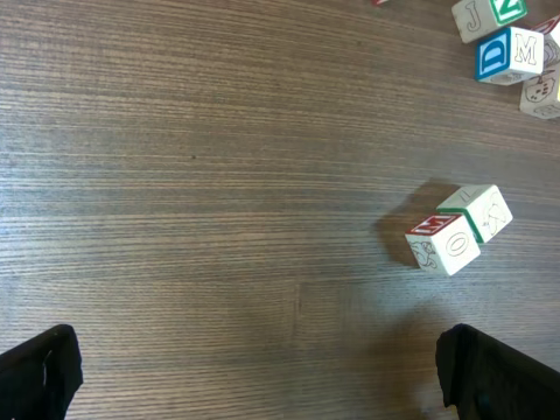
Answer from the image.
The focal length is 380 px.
From the look of it, the surface at 331,181 is 0.256 metres from the camera.
The distance from the camera to the surface at 328,57 is 0.255 metres.
A straight line from the surface at 331,181 to the surface at 340,146 would be 0.025 metres long.
The scene depth at the surface at 340,165 is 0.258 metres.
Seen from the camera, the surface at 322,104 lies at a depth of 0.254 metres.
The distance from the camera to the surface at 417,105 is 0.277 metres.
The camera's distance to the surface at 340,146 comes out to 0.258 metres.
The range from the camera to the surface at 541,177 is 0.314 metres.
